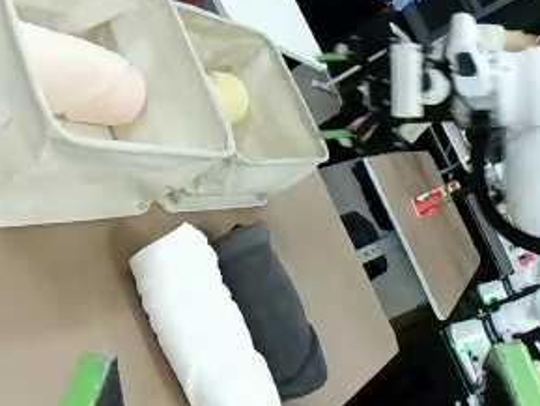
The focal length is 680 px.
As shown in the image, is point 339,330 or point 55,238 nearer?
point 55,238

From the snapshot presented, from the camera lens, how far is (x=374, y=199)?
84.47 inches

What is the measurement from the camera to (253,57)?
39.53 inches

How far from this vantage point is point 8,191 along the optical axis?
0.49 m

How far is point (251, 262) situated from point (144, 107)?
0.686 feet

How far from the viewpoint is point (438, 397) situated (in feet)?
6.62

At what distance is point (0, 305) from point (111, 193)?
160 mm

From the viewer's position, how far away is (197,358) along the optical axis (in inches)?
24.25

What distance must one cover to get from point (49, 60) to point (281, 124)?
465mm

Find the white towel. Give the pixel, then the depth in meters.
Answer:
(204, 328), 0.624 meters

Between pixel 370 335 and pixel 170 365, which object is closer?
pixel 170 365

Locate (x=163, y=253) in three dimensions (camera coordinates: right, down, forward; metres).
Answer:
(-0.101, 0.048, 0.635)

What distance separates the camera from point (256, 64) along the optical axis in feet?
3.29

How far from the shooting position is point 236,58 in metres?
1.00

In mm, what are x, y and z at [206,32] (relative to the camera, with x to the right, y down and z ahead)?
(-87, -230, 896)

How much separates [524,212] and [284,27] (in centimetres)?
102.8

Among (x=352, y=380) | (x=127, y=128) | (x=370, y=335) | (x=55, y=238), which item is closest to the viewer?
(x=55, y=238)

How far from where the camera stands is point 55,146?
456mm
